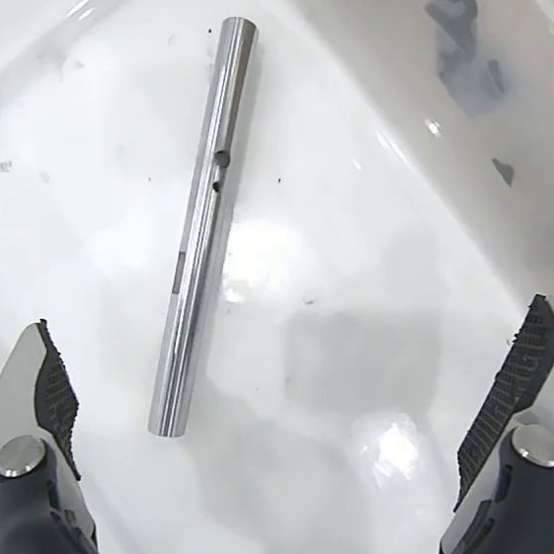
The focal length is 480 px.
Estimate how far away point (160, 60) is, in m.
0.184
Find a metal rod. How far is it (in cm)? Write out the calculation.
Pixel: (205, 221)
Edges: (167, 438), (245, 19)
Apparent size = √((245 − 167)² + (438 − 19)²) = 426 px
Real size ≈ 16.0 cm
Distance from the camera = focal length × real size ÷ apparent size = 480 × 16.0 ÷ 426 = 18.0 cm
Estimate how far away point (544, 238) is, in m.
0.135
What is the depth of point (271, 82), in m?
0.179
